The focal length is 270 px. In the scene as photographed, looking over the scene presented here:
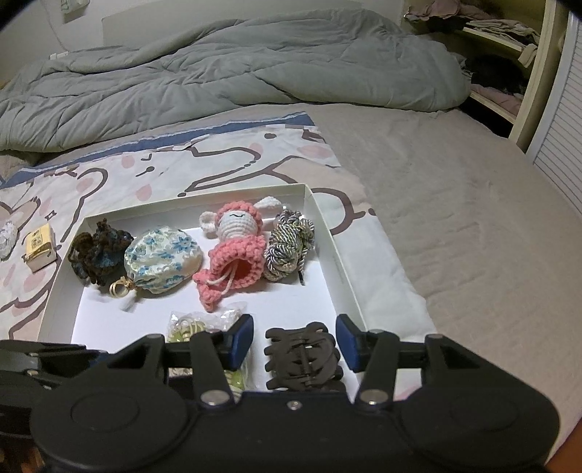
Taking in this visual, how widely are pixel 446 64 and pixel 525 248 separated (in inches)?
28.95

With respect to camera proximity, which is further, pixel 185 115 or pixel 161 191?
pixel 185 115

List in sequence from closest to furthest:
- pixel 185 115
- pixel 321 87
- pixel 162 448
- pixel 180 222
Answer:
pixel 162 448, pixel 180 222, pixel 185 115, pixel 321 87

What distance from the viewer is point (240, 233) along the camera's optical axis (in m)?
0.28

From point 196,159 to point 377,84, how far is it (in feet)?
1.96

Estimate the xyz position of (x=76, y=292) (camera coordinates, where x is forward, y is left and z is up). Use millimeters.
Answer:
(250, 273, -49)

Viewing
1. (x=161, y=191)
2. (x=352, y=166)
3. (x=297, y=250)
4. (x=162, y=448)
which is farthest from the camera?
(x=352, y=166)

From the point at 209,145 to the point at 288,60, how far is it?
16.47 inches

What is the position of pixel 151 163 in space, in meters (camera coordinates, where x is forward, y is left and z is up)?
(0.450, 0.281, 0.173)

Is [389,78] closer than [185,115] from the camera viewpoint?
No

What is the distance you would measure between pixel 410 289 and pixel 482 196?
340mm

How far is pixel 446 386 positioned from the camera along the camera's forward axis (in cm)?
5.5

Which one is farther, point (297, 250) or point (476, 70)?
point (476, 70)

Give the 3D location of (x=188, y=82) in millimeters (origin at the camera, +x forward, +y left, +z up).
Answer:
(593, 298, 468)

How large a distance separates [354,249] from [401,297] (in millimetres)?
82

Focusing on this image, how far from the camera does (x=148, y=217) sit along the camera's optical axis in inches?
12.33

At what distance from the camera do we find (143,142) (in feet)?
1.72

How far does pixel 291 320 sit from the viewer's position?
26.0cm

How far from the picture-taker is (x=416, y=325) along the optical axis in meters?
0.24

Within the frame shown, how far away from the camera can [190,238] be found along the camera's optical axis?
30.8 centimetres

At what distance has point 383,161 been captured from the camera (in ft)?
1.64

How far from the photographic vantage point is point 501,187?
0.48 meters

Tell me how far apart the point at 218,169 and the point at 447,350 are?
0.44 metres
